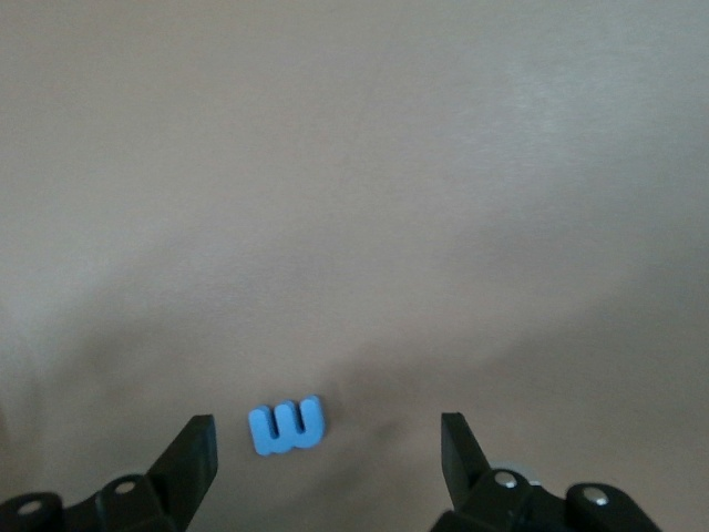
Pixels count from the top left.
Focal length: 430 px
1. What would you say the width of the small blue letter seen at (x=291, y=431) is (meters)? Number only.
0.023
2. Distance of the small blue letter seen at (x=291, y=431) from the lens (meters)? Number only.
0.218
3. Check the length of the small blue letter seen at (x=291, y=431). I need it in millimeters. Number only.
38
